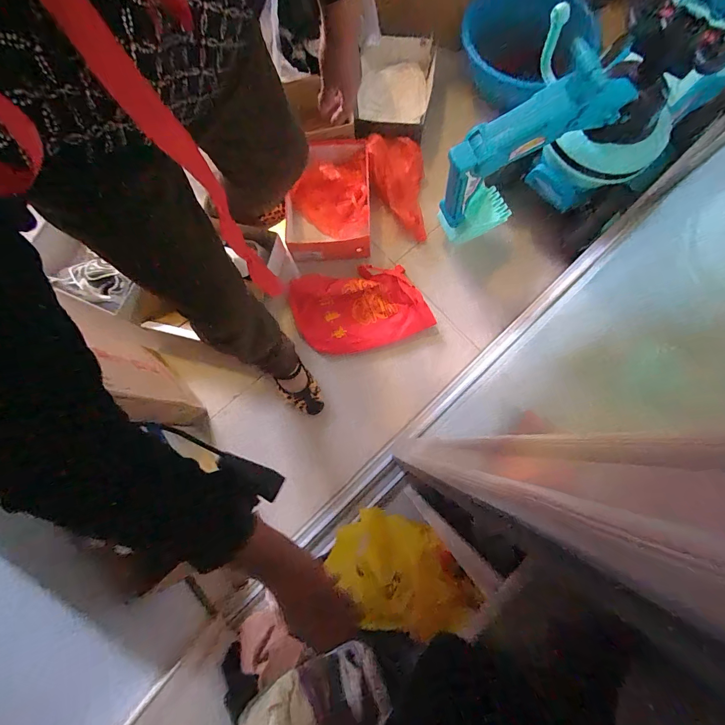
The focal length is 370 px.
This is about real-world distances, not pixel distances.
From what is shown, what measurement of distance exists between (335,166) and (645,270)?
0.876 meters

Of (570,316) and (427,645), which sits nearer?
(427,645)

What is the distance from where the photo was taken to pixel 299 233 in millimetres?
1044

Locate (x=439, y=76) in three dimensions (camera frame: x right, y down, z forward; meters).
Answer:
(0.235, -0.873, 1.121)

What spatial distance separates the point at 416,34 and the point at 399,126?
301mm

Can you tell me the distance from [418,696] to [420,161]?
115.7cm

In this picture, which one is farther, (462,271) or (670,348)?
(462,271)

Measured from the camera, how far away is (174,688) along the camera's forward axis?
1.738ft

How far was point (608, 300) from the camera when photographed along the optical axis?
1.089 meters

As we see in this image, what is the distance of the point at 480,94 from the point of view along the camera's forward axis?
108.3 cm

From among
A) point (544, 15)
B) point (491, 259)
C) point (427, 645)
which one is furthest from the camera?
point (544, 15)

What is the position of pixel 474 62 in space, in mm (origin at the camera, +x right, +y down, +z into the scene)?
(316, -846, 1033)

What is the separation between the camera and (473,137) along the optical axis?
2.293ft

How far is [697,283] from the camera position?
0.802 m

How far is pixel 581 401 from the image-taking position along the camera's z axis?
3.402 ft

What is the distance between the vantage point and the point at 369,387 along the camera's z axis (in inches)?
39.88

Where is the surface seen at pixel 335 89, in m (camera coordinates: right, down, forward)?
(-0.039, -0.396, 0.533)

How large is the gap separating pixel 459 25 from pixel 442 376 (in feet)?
3.337

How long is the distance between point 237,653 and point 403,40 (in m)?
1.557

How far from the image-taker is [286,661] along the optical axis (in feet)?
1.867

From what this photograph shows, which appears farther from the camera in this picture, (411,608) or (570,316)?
(570,316)

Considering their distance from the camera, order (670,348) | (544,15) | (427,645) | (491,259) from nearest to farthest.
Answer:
(427,645)
(670,348)
(491,259)
(544,15)

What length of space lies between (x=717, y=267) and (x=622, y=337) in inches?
10.68
